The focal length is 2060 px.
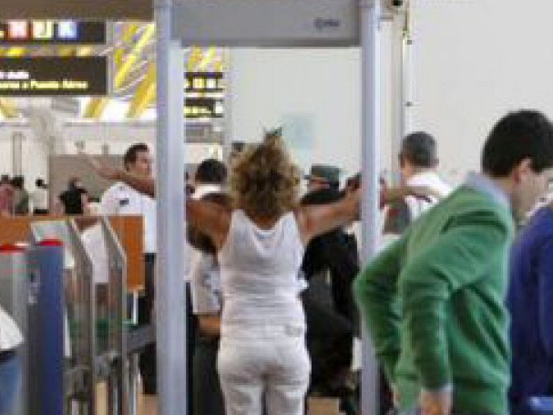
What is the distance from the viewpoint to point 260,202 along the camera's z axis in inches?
294

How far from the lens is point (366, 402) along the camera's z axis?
7.09 m

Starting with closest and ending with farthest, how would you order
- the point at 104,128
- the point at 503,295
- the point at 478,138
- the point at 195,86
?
the point at 503,295
the point at 478,138
the point at 195,86
the point at 104,128

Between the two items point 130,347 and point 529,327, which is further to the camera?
point 130,347

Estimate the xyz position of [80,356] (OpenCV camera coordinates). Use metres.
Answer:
(-0.82, 0.62, 8.59)

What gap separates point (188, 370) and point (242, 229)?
2.68 metres

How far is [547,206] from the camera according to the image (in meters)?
5.24

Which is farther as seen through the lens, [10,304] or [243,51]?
[243,51]

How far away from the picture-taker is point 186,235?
8020 millimetres

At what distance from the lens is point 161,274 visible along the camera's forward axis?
705cm

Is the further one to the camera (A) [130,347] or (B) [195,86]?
(B) [195,86]

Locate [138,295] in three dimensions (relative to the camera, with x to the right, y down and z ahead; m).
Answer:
(-0.83, 0.53, 12.37)

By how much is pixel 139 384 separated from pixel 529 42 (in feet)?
11.7

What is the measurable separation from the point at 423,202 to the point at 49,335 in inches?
79.5

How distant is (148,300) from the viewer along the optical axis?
41.7 feet

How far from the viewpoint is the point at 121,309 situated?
9.57m

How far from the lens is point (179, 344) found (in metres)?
7.16

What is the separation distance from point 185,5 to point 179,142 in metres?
0.47

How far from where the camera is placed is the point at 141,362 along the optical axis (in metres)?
13.4

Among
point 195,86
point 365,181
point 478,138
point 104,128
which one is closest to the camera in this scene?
point 365,181

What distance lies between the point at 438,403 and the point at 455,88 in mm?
7312

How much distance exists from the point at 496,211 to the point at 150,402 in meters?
8.99

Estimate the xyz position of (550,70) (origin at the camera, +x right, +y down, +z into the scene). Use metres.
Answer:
(1.56, -0.78, 11.74)
